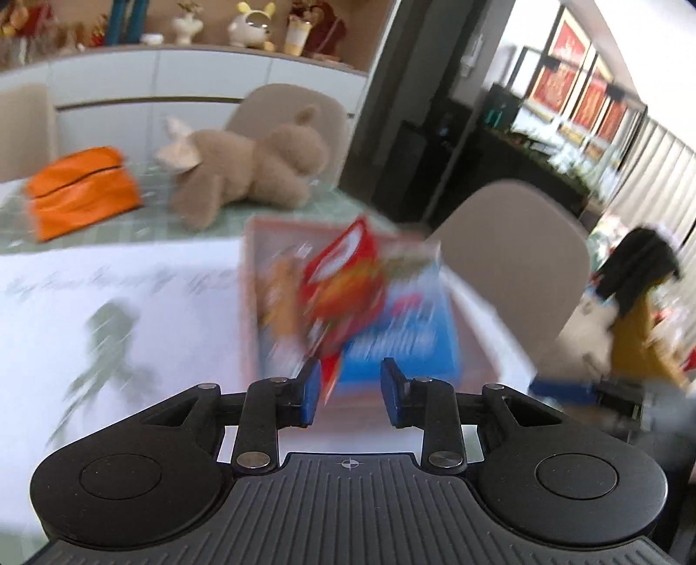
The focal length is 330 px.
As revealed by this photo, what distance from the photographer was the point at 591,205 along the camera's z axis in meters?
1.409

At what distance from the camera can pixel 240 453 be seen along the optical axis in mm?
62

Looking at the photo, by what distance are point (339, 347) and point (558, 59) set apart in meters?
3.027

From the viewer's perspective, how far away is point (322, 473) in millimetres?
57

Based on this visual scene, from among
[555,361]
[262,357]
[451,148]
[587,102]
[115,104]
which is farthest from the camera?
[587,102]

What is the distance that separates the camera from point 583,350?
1.860 meters

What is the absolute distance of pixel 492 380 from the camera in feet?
0.786

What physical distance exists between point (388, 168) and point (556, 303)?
6.226 ft

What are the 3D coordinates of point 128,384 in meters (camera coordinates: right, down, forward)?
(-0.170, 0.074, 0.203)

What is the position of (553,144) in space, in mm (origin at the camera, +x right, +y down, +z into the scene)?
(1320, -926, 1647)

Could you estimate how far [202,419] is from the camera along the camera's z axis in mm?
73

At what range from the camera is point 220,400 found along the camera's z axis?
8.9 cm

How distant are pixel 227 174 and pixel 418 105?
2990 millimetres

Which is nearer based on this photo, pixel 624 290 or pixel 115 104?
pixel 115 104

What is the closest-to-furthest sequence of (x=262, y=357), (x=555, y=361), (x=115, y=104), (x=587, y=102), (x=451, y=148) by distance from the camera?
(x=262, y=357), (x=115, y=104), (x=555, y=361), (x=451, y=148), (x=587, y=102)

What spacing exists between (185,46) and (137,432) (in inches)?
48.08

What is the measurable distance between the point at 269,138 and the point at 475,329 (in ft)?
1.191

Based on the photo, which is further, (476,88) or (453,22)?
(453,22)

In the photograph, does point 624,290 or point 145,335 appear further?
point 624,290

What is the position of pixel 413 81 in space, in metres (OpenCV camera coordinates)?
(0.616, -1.946, 2.589)

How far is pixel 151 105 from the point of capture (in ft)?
2.794

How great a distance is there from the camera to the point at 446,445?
0.215ft

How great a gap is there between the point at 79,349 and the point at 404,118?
3.212 m
